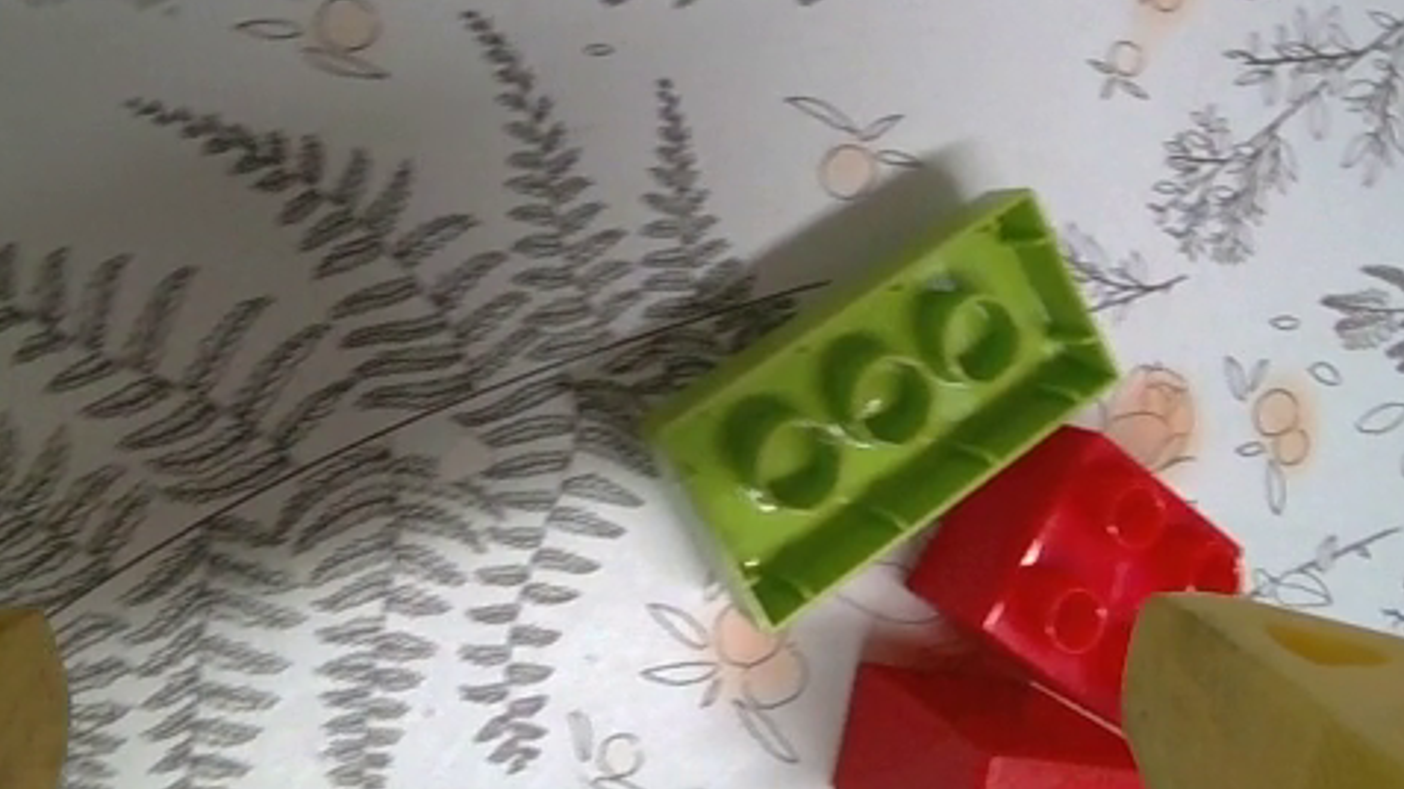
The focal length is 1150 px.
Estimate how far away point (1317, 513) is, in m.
0.189
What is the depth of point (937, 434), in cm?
16.1
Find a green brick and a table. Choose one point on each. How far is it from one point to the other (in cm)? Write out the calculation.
Green brick: pixel (881, 401), depth: about 15.7 cm
Table: pixel (210, 207), depth: about 14.2 cm
Gap across the image: about 9.1 cm
Depth gap = 15.7 - 14.2 = 1.5 cm
Straight-line distance = sqrt(gap across the image^2 + depth gap^2) = sqrt(9.1^2 + 1.5^2) = 9.2 cm
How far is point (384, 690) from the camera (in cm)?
14.8
